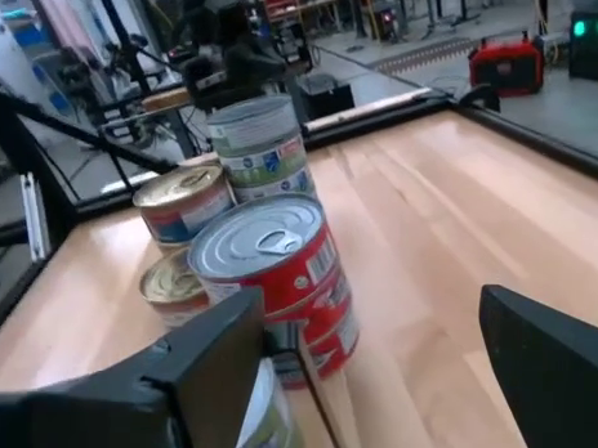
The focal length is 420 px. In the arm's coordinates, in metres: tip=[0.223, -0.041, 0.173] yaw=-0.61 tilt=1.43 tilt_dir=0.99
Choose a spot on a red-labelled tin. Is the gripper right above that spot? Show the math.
Red-labelled tin: pixel (320, 309)
Where the gripper would land: below the image
Error right in the image ~ -0.043 m
Error up in the image ~ 0.116 m
Image right, in the arm's axes = (cos(yaw), sin(yaw)) = (cos(-0.61), sin(-0.61)) = (0.820, -0.573)
Image up, in the arm's axes = (-sin(yaw), cos(yaw)) = (0.573, 0.820)
Move = error right * image right + error up * image up = -0.043 * (0.820, -0.573) + 0.116 * (0.573, 0.820) = (0.031, 0.120) m
New position = tip + move = (0.223, -0.041) + (0.031, 0.120) = (0.254, 0.079) m
Length of the move = sqrt(0.031**2 + 0.120**2) = 0.124 m
Lined up (within 0.02 m)? 0.124 >= 0.02, so no
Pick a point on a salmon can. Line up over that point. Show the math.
Salmon can: pixel (263, 249)
Where the gripper would land: below the image
Error right in the image ~ -0.067 m
Error up in the image ~ 0.127 m
Image right, in the arm's axes = (cos(yaw), sin(yaw)) = (cos(-0.61), sin(-0.61)) = (0.820, -0.573)
Image up, in the arm's axes = (-sin(yaw), cos(yaw)) = (0.573, 0.820)
Move = error right * image right + error up * image up = -0.067 * (0.820, -0.573) + 0.127 * (0.573, 0.820) = (0.018, 0.143) m
New position = tip + move = (0.223, -0.041) + (0.018, 0.143) = (0.241, 0.102) m
Length of the move = sqrt(0.018**2 + 0.143**2) = 0.144 m
Lined up already (within 0.02 m)? 0.144 >= 0.02, so no
